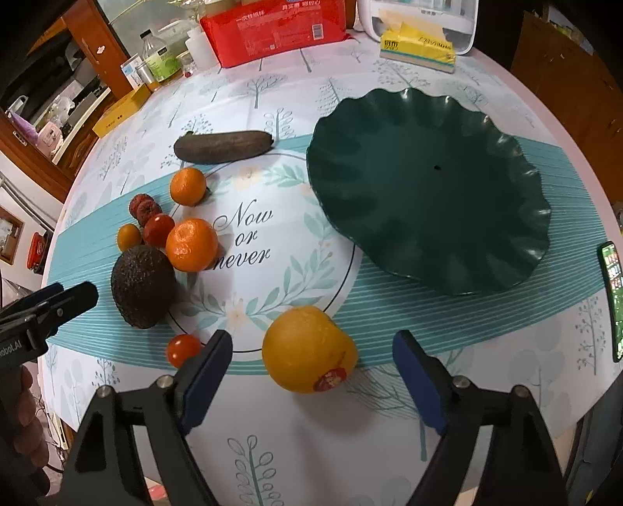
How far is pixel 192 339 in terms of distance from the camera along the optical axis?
0.155 m

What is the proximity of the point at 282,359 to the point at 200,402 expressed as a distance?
53mm

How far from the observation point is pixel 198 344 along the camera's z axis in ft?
0.517

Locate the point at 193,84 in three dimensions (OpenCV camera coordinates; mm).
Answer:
(-260, -401, 354)

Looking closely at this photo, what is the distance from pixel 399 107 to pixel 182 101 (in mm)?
393

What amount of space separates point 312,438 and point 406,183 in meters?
0.212

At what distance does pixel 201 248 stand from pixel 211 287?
0.035 m

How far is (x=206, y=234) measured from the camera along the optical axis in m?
0.171

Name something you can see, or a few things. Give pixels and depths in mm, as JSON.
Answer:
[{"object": "banana", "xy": [222, 146], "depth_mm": 205}, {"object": "plate", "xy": [506, 234], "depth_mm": 151}]

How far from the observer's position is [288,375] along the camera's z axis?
114mm

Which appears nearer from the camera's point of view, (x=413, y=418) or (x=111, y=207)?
(x=413, y=418)

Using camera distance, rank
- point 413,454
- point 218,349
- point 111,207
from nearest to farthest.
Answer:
point 218,349
point 413,454
point 111,207

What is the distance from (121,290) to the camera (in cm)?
13.7

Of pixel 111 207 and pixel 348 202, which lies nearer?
pixel 348 202

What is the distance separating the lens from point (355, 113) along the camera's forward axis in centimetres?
20.4

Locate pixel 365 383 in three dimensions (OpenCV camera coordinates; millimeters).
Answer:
(35, 78, 144)

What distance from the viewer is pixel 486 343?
13.7 cm

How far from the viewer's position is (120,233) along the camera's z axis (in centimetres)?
18.9
